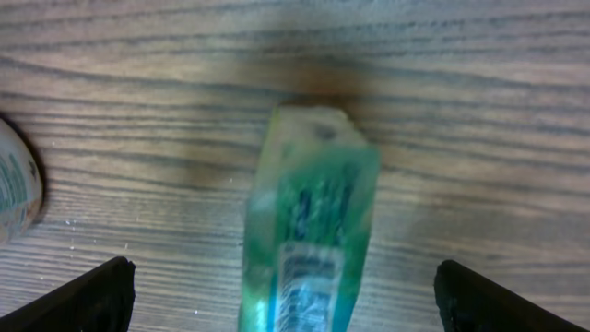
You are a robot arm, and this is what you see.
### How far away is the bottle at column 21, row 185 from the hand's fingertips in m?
0.114

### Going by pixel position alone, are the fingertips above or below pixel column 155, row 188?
below

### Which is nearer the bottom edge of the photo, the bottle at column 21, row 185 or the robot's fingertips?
the robot's fingertips

